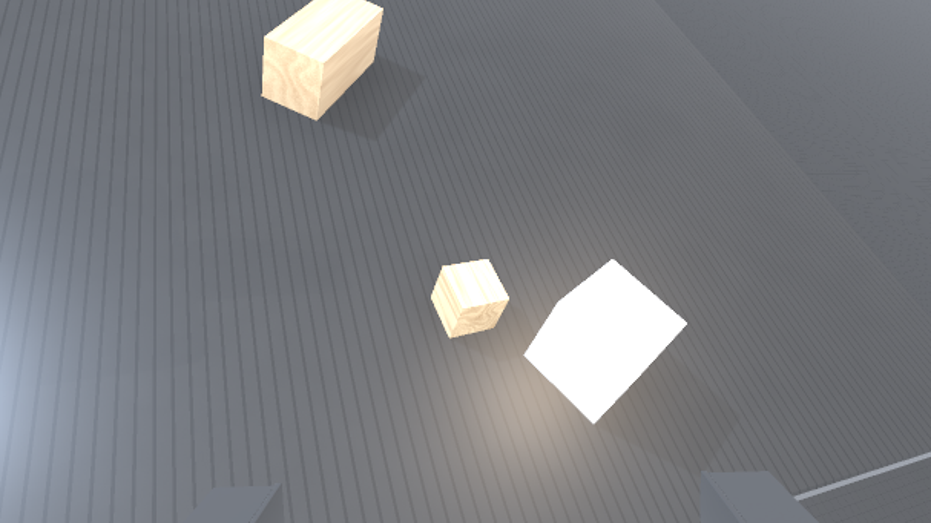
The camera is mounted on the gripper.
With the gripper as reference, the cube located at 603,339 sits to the right.
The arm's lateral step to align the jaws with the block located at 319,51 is 12.3 centimeters to the left.
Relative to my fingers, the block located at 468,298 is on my left.
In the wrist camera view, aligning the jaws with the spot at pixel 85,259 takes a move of 22.7 centimeters to the left and 2.4 centimeters up.
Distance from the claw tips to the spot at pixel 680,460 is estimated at 28.3 centimeters.
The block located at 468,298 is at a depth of 36.7 centimeters.
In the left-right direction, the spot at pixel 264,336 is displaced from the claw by 12.7 centimeters to the left.
